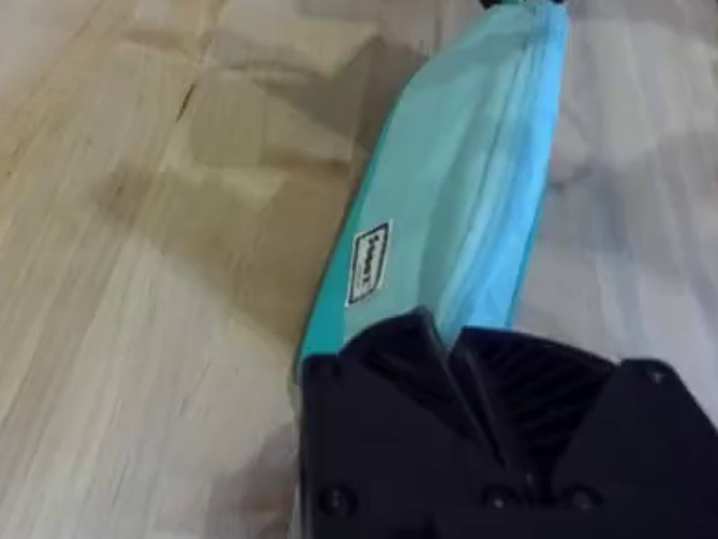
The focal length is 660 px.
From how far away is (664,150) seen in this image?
17.51 inches

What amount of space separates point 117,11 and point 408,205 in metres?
0.230

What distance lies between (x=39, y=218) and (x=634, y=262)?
11.77 inches

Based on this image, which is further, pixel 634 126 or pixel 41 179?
pixel 634 126

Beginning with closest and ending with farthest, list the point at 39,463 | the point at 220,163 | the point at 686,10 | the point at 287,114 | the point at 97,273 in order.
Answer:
the point at 39,463 → the point at 97,273 → the point at 220,163 → the point at 287,114 → the point at 686,10

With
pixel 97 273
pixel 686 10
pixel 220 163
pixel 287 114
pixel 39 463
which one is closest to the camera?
pixel 39 463

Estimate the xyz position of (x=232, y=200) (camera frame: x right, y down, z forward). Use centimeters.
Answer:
(-5.9, -3.2, 30.7)

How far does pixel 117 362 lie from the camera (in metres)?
0.245

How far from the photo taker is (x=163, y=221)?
28.8cm

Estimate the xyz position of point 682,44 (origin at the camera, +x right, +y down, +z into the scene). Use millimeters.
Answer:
(247, -173, 539)

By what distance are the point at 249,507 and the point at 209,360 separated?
0.058 m

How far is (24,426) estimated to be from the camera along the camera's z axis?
0.221 m

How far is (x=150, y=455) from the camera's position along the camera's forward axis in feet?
0.753

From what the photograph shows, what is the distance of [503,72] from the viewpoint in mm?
237

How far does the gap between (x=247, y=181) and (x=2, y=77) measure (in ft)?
0.422

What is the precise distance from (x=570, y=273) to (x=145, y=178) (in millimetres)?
216

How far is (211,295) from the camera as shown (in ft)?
0.901

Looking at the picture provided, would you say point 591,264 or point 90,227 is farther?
point 591,264

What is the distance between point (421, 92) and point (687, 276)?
202mm

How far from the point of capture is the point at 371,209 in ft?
0.801

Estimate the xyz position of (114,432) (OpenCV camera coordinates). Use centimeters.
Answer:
(-8.7, 5.8, 23.0)

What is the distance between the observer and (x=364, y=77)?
1.279 feet

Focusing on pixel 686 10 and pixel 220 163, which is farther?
pixel 686 10
